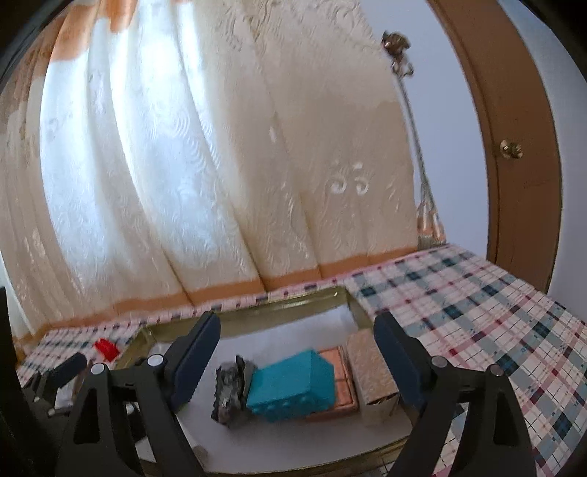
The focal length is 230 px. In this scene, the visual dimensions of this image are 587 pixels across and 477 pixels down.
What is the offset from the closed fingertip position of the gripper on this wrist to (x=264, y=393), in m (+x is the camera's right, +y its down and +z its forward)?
(-0.025, 0.070, 0.016)

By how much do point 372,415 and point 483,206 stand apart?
0.62 meters

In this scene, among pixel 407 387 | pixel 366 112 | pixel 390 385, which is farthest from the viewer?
pixel 366 112

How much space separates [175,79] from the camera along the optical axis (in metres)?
0.23

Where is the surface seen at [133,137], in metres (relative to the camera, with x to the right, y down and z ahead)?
(-0.272, -0.193, 0.265)

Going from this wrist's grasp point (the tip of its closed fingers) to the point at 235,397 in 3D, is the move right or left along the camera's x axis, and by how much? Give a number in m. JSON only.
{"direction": "left", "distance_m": 0.051}

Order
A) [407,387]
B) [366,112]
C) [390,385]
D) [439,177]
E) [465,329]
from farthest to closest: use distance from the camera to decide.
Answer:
[439,177]
[366,112]
[465,329]
[390,385]
[407,387]

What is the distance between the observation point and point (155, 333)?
0.26 metres

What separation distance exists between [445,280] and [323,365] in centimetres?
25.9

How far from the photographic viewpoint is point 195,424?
15.2 cm

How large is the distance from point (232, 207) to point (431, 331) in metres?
0.33

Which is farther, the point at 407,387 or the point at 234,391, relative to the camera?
the point at 234,391

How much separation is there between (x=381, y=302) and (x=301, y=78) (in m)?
0.35

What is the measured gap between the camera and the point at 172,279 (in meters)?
0.37

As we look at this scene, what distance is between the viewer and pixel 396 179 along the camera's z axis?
1.114ft

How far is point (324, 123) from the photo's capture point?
291 mm

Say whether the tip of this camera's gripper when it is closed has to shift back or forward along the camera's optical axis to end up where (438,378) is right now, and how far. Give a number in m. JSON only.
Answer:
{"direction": "back", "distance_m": 0.073}

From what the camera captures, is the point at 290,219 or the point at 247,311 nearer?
the point at 247,311

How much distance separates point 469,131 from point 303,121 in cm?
45.8

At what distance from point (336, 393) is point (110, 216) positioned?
0.43 metres

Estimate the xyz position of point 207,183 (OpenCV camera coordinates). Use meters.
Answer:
(-0.131, -0.103, 0.305)

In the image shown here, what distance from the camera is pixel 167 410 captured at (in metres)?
0.04

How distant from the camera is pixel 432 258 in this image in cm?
36.4

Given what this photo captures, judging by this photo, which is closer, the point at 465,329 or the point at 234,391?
the point at 234,391

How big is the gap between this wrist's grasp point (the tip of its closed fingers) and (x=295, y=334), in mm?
141

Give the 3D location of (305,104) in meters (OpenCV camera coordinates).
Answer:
(0.014, -0.216, 0.278)

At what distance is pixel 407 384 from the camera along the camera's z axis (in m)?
0.07
